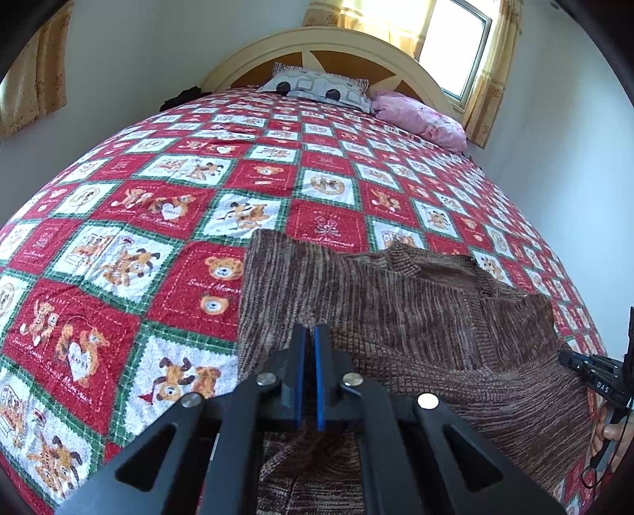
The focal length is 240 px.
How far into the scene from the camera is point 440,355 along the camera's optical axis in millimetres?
168

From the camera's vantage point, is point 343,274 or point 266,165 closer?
point 343,274

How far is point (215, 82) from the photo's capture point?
1150 mm

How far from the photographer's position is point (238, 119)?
54.6cm

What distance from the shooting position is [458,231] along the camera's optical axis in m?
0.35

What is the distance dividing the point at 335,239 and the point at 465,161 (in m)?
1.26

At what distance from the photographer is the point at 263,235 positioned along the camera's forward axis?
18.4cm

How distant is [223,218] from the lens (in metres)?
0.24

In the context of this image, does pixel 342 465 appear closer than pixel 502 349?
Yes

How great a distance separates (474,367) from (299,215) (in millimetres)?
235

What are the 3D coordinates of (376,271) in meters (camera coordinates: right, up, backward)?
(0.057, -0.001, -0.204)

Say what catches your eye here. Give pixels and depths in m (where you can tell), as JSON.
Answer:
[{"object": "grey patterned pillow", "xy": [317, 85], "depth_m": 1.002}, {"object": "pink pillow", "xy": [420, 119], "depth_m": 0.998}, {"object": "cream headboard", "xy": [337, 40]}, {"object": "brown knit sweater", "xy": [416, 317], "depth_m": 0.189}]

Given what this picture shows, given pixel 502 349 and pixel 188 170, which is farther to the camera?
pixel 188 170

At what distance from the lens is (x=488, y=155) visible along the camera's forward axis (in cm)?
137.1

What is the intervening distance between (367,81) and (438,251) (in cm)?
145.8

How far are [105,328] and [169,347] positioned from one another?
5.8cm

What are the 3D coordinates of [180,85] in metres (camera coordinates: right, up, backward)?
(-0.894, 1.269, -1.121)

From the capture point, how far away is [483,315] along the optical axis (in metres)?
0.20
